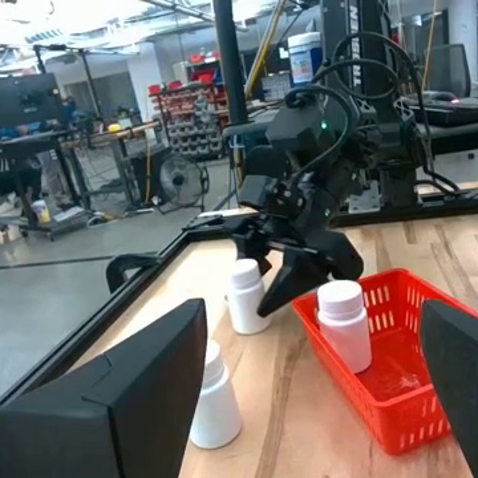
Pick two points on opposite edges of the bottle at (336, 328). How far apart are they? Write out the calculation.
True span ≈ 3.8 cm
Endpoints: (320, 331), (367, 323)
Apparent span = √((367 − 320)² + (331 − 323)²) = 48 px
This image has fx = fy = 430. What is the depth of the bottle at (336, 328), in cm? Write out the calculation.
Distance = focal length × true span ÷ apparent span = 430 × 3.8 ÷ 48 = 34.0 cm
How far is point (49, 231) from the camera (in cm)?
406.4
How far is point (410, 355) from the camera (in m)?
0.367
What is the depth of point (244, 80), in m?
1.073
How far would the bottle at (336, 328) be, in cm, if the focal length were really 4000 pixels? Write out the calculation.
Distance = focal length × true span ÷ apparent span = 4000 × 3.8 ÷ 48 = 316.7 cm
